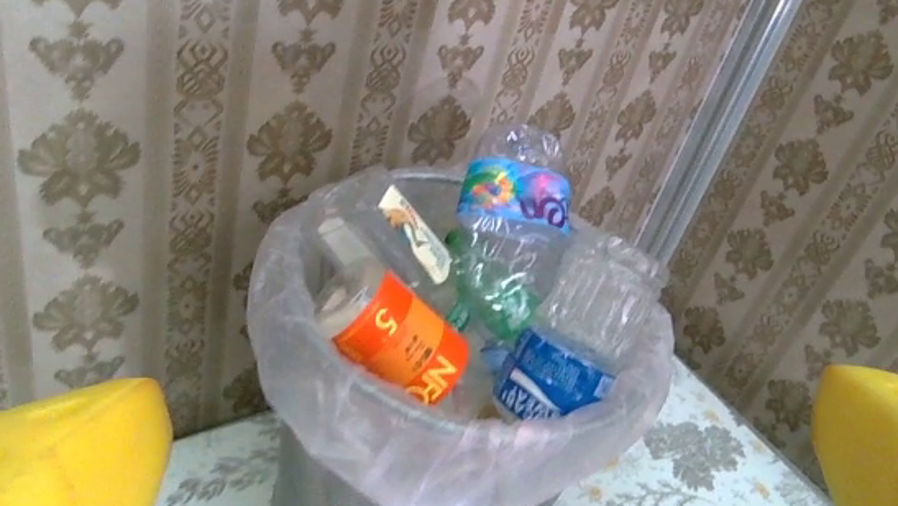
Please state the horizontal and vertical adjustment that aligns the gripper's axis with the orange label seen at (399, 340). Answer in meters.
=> It's 0.045 meters left and 0.175 meters down.
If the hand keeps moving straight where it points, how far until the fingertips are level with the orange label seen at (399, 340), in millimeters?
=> 217 millimeters ahead.
